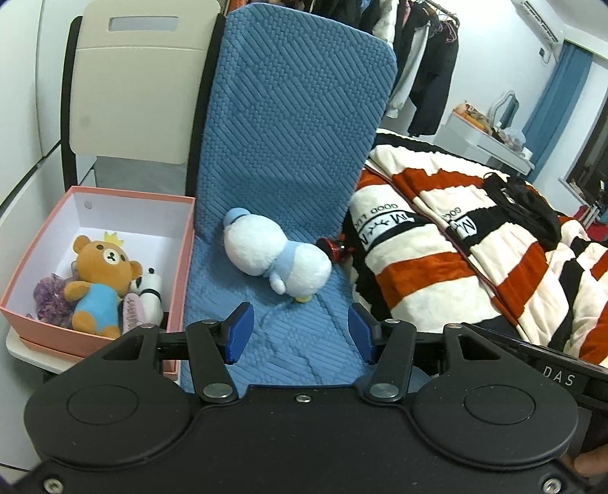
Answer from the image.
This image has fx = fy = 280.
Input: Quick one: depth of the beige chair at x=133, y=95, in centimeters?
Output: approx. 45.5 centimeters
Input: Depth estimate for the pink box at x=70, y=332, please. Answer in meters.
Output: approx. 0.301 meters
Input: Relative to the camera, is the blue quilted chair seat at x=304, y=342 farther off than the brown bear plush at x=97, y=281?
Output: yes
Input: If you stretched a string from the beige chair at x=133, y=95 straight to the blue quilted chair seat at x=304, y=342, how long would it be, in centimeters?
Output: approx. 62.2 centimeters
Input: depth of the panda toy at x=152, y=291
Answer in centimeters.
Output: approx. 47.0 centimeters
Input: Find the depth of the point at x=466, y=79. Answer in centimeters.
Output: approx. 210.8 centimeters
